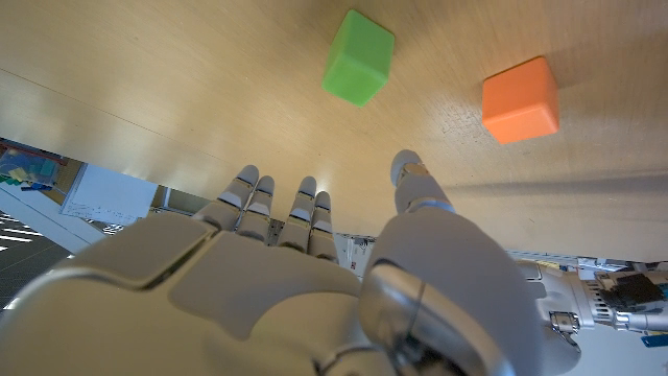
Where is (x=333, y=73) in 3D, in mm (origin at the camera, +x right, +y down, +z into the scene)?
(3, -83, 174)

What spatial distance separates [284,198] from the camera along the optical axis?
877mm

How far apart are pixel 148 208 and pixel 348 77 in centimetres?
471.2

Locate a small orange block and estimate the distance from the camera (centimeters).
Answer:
(519, 99), 18.0 centimeters

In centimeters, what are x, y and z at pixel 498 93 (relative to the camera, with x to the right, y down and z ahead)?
(14.1, -7.7, 19.4)

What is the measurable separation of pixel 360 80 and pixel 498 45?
4.37 inches

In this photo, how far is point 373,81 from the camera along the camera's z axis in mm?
173

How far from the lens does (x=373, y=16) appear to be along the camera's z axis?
0.177m

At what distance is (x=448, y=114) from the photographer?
0.262 metres

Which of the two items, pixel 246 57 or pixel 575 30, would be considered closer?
pixel 575 30

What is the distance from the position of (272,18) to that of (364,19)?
0.078 m

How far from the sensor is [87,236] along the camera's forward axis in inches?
141.05

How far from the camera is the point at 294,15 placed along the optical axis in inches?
7.42

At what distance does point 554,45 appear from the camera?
172 mm

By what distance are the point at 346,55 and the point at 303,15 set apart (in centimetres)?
6.1

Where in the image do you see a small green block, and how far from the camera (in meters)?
[357, 56], 0.164 meters

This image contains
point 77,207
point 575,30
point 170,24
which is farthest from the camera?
point 77,207

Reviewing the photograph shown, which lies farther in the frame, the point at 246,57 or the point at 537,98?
the point at 246,57

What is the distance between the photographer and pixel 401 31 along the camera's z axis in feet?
0.604
